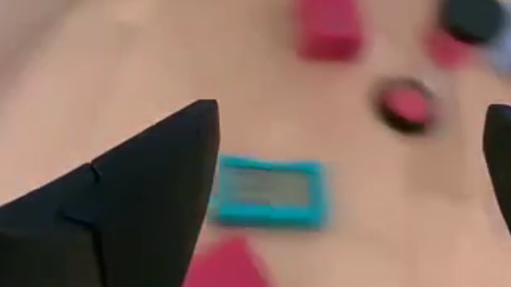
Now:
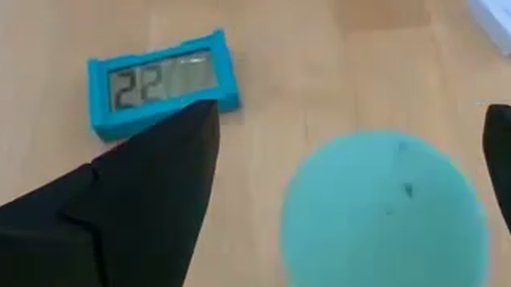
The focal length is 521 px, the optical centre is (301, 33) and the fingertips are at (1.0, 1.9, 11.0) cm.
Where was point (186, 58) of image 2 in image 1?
[290, 175]
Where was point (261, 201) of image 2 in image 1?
out of view
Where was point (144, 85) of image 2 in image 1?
[257, 189]
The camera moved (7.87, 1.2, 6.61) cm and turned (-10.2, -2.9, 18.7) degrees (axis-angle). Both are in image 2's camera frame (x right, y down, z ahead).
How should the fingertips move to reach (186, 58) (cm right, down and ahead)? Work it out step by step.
In image 1: (290, 175)
Lens distortion: small
With the camera's turn undone = (290, 175) rotated by (10.2, 2.9, -18.7) degrees = (346, 73)
Disparity in x = 346 - 186 = 160 px
Pixels from centre = 346 - 301 = 45 px
Depth = (focal length · move right - pixels from centre · move ahead) / disparity = (521 · 7.87 - 45 · 6.61) / 160 = (4100.27 - 297.45) / 160 = 3802.82 / 160 = 23.8 cm
Right of the camera = (x - centre x) · depth / focal length = (186 - 301) · 23.8 / 521 = -5.3 cm
Down from the camera = (y - centre y) · depth / focal length = (58 - 33) · 23.8 / 521 = 1.1 cm
Offset = (right, down, depth) - fingertips = (-5.3, 1.1, 23.8) - (1.0, 1.9, 11.0) = (-6.3, -0.8, 12.8) cm
Would the fingertips close on that exact spot? no
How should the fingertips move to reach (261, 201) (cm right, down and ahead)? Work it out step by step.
In image 1: out of view, so can't triangulate
Depth by eye ≈ 20.8 cm
Right of the camera = (x - centre x) · depth / focal length = (261 - 301) · 20.8 / 521 = -1.6 cm
Down from the camera = (y - centre y) · depth / focal length = (201 - 33) · 20.8 / 521 = 6.7 cm
Offset = (right, down, depth) - fingertips = (-1.6, 6.7, 20.8) - (1.0, 1.9, 11.0) = (-2.6, 4.8, 9.8) cm
Would the fingertips close on that exact spot? no
